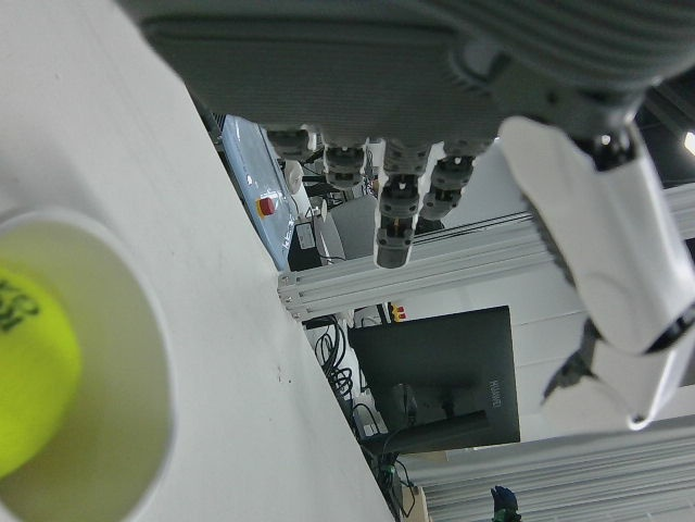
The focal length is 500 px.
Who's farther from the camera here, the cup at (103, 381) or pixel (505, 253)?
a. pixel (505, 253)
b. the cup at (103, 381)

a.

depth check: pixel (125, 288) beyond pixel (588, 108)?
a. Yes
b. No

a.

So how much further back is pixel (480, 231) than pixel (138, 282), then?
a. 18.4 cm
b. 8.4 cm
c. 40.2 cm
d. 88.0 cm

c.

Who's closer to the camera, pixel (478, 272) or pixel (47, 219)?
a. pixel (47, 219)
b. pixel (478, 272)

a.

